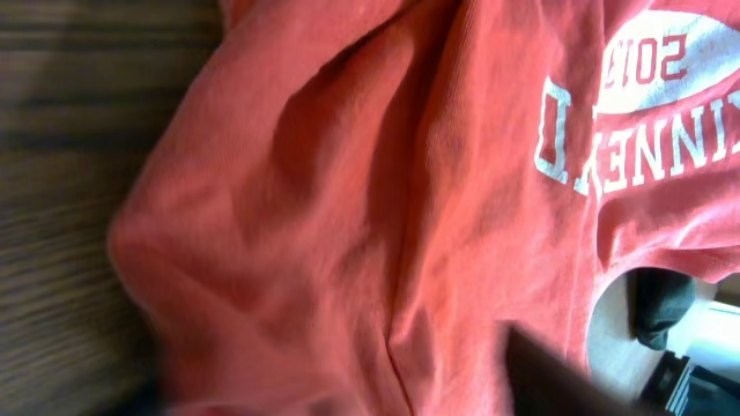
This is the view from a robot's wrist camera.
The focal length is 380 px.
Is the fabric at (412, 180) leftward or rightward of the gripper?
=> right
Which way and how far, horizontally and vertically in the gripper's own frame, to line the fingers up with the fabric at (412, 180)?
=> right: 1.4 cm, up: 2.6 cm
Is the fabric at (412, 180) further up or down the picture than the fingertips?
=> up
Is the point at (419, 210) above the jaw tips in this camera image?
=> yes
